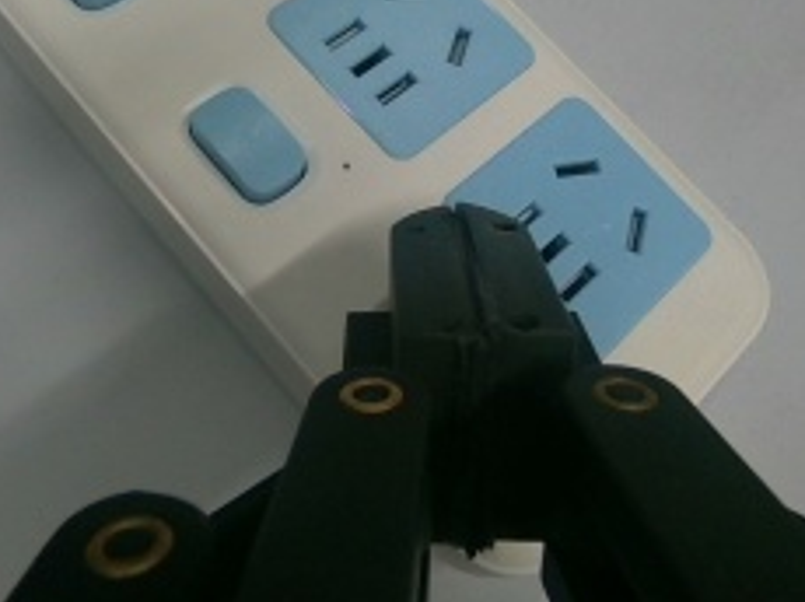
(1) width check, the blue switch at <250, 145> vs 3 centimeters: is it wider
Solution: no
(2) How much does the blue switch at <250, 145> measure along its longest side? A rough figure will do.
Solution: about 2 centimeters
